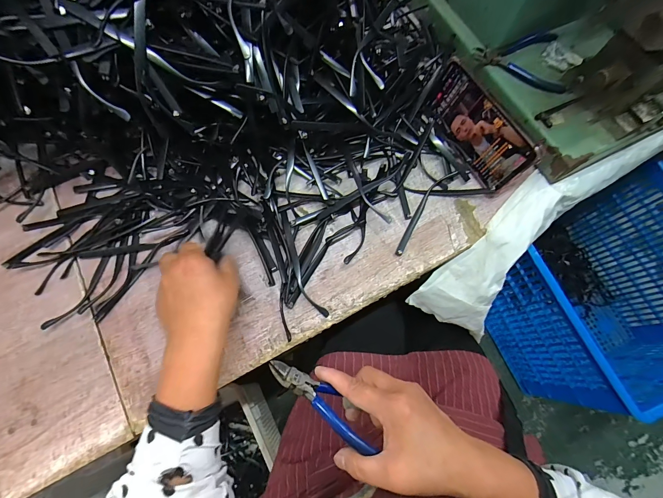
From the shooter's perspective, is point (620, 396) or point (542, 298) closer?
point (620, 396)

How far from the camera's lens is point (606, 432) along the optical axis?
101.2cm

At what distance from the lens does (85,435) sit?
325mm

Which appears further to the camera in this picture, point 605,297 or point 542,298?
point 605,297

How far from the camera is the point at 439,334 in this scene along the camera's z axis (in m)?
0.513

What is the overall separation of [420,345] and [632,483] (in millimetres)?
1057

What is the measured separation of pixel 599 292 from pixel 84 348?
1486 mm

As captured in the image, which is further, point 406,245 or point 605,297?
point 605,297

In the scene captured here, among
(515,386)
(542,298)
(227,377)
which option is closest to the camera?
(227,377)

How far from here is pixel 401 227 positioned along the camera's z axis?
0.402 metres

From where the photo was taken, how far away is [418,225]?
15.86 inches

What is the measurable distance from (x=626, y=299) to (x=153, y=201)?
1.433 m

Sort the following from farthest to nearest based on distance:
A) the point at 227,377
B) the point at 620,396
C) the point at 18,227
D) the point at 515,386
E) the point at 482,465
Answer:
1. the point at 515,386
2. the point at 620,396
3. the point at 18,227
4. the point at 227,377
5. the point at 482,465

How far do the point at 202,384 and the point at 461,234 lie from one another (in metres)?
0.329

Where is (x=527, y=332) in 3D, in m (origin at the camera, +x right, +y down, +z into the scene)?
(0.557, 0.237, 0.913)

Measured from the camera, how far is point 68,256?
37.8 centimetres

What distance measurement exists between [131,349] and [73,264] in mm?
127

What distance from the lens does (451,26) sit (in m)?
0.462

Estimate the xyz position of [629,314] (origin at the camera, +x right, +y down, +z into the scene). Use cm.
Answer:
(102.4, 22.5, 110.5)

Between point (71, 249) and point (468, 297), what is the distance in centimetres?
50.0

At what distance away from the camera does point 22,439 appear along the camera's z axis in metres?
0.324

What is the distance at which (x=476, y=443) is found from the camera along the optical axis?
0.258 meters

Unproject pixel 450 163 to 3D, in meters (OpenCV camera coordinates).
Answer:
(0.156, -0.111, 0.420)
